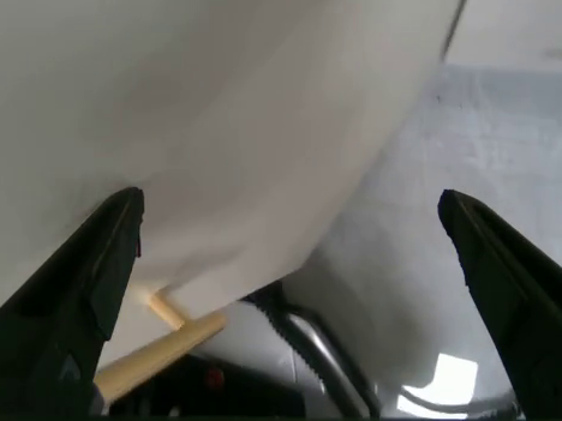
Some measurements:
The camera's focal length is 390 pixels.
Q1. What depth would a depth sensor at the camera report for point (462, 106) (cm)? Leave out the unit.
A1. 69.7

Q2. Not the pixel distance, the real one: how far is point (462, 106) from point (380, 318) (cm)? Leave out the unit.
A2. 40.8

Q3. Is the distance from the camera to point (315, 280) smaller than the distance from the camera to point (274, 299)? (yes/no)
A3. No

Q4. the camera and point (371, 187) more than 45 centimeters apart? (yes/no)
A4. Yes

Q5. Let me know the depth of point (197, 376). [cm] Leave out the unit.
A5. 55.9

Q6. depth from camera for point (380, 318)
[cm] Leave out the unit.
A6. 73.3

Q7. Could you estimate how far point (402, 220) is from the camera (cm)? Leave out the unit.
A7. 71.4

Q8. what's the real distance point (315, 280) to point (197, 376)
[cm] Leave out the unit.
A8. 29.3

